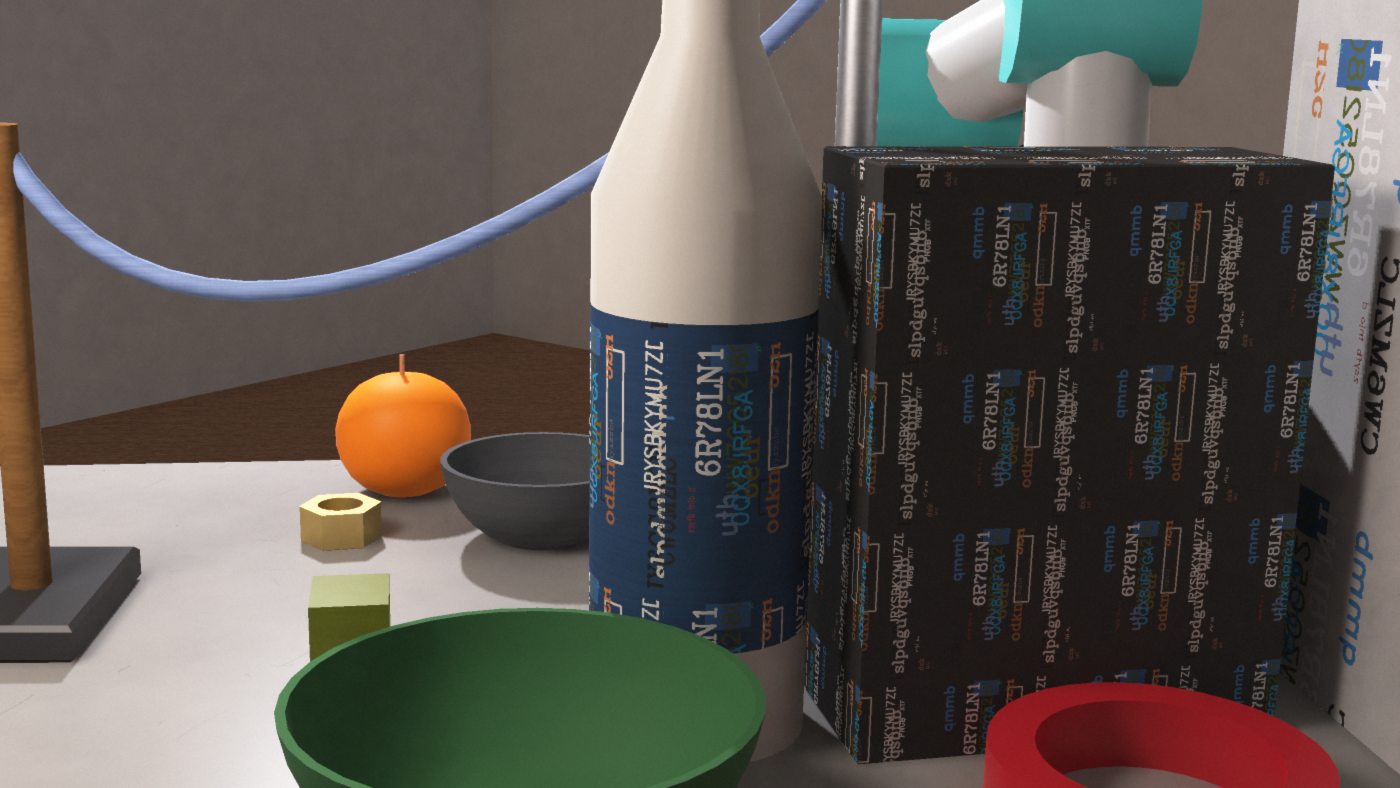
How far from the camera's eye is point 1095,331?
1.746 feet

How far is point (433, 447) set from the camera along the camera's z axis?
807mm

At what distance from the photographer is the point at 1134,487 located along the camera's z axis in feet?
1.80

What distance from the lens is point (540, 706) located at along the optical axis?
1.765ft

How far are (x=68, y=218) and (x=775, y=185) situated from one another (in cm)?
28.7

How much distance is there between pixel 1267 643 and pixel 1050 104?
0.34m

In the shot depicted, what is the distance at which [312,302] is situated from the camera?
458.2 centimetres

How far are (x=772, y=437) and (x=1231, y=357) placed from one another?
15.6cm

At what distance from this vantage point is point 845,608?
21.94 inches

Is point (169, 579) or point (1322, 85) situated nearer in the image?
point (1322, 85)

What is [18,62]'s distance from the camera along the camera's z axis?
377.1 centimetres

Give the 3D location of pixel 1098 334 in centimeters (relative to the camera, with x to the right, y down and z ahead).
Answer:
(12.9, -1.9, 53.3)

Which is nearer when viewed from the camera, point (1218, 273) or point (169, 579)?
point (1218, 273)

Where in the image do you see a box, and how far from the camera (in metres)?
(1054, 428), 0.537 metres

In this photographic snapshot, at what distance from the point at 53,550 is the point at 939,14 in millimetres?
3634

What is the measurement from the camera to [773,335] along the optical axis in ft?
1.70

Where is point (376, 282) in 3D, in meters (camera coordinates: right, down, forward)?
(-0.126, -0.043, 0.638)

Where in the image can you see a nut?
(340, 521)

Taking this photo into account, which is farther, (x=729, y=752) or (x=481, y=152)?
(x=481, y=152)
